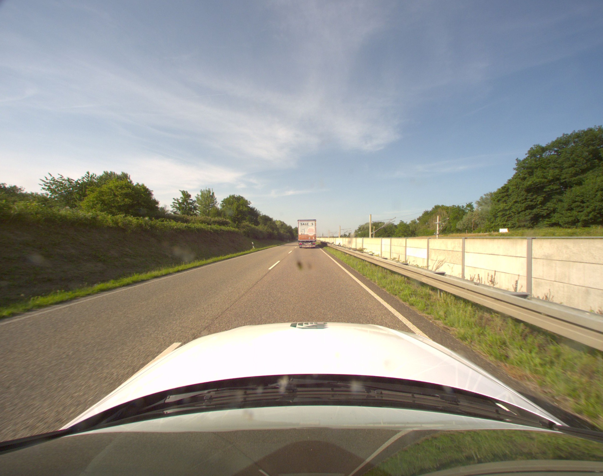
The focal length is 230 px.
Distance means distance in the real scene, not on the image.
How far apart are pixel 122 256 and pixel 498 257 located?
21.5 meters

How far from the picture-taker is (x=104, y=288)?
6.65 meters

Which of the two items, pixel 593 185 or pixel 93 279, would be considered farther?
pixel 593 185

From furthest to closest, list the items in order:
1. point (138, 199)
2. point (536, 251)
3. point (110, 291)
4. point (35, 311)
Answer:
point (138, 199), point (536, 251), point (110, 291), point (35, 311)

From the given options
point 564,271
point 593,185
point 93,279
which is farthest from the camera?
point 593,185

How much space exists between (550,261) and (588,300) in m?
2.09

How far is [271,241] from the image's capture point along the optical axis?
6059cm

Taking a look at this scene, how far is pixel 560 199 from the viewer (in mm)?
47503

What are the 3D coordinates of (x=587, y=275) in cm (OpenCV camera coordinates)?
(1185, 162, 948)

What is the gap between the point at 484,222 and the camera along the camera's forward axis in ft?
232

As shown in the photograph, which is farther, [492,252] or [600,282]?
[492,252]

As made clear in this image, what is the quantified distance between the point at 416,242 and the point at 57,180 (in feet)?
197

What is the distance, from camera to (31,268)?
761cm

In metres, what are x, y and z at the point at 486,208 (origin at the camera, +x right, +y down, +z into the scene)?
(57.38, -8.82, 71.63)

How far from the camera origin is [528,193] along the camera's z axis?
5184 cm

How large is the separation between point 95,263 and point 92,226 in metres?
3.89

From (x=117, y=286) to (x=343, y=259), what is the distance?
11.2m

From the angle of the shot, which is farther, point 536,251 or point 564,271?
point 536,251

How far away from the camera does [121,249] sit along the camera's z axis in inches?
481

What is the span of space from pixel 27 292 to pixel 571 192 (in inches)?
2657

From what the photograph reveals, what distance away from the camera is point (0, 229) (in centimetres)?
841

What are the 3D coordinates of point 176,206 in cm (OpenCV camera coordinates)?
(-3025, -700, 5300)

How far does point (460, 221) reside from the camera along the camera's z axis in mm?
76309
